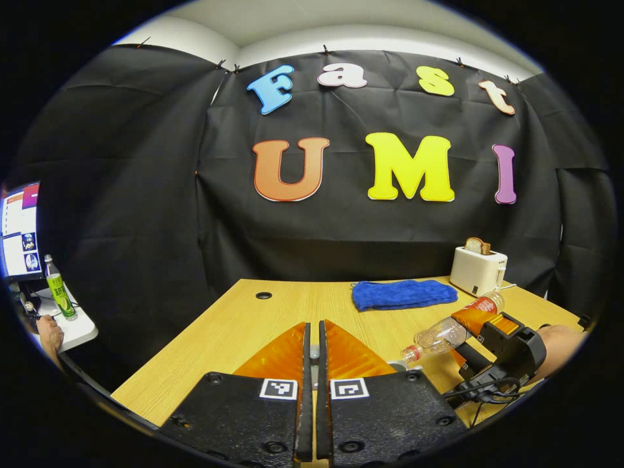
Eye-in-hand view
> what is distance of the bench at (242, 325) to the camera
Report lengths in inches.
17.0 in
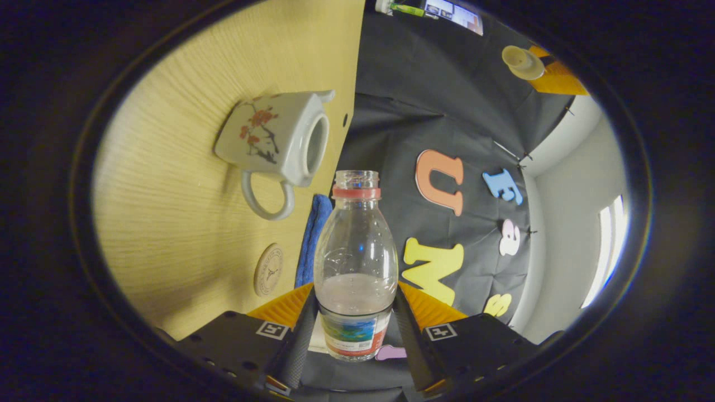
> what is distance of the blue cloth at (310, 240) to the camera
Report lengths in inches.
15.8 in
